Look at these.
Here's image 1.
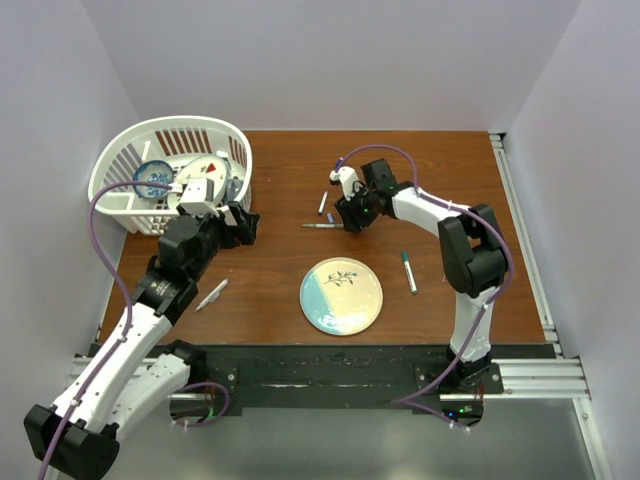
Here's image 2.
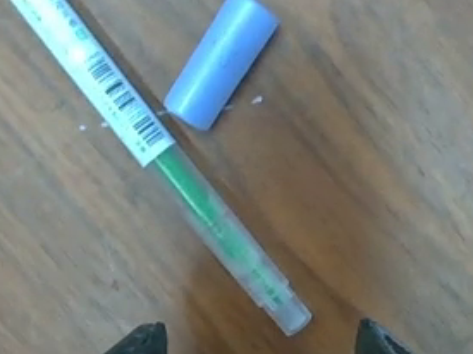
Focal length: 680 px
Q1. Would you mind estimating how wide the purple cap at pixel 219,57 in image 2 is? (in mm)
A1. 13

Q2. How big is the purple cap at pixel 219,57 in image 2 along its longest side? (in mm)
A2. 30

